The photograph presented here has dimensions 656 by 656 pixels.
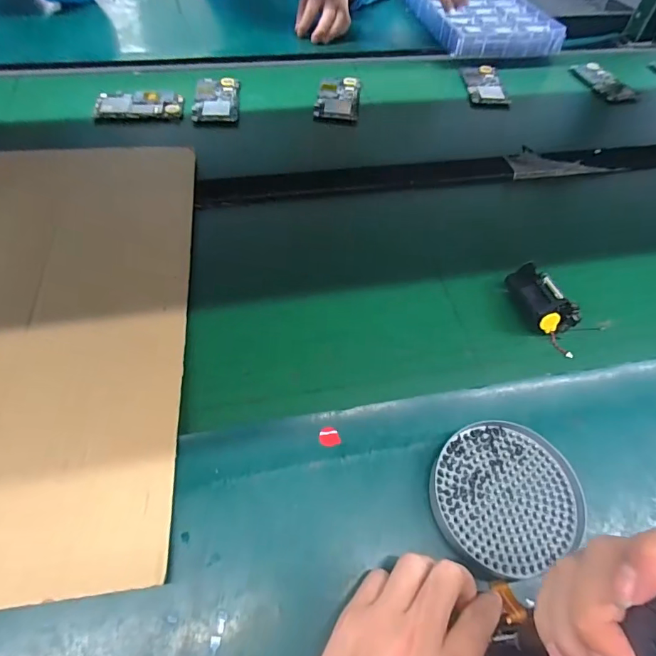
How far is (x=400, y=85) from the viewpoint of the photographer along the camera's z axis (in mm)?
726

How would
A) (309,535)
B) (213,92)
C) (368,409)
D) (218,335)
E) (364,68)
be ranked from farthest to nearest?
(364,68), (213,92), (218,335), (368,409), (309,535)

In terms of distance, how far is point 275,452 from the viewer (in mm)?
364

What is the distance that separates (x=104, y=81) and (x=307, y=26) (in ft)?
1.191

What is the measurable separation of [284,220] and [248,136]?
0.524ft

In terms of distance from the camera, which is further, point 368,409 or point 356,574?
point 368,409

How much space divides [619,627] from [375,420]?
0.220 m

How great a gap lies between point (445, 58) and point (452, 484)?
0.747 meters

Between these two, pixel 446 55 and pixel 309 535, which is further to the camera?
pixel 446 55

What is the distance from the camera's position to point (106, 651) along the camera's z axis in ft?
0.942

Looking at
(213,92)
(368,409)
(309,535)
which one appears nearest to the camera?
(309,535)

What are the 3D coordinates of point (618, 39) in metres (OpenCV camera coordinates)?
(0.576, -0.572, 0.865)

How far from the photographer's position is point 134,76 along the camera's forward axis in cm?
67.6

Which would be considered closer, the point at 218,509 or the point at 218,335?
the point at 218,509

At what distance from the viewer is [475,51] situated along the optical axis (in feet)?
2.490

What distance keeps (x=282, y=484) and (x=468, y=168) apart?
0.513 m

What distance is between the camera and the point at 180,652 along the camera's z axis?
29.0 centimetres

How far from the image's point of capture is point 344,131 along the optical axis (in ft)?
2.193

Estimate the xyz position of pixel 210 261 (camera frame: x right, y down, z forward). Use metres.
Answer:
(-0.134, -0.076, 0.501)

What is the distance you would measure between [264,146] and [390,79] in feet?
0.884

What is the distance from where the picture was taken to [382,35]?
3.222ft

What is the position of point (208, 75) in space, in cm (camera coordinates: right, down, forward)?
(-18.7, -39.6, 68.5)

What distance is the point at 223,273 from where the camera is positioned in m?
0.500
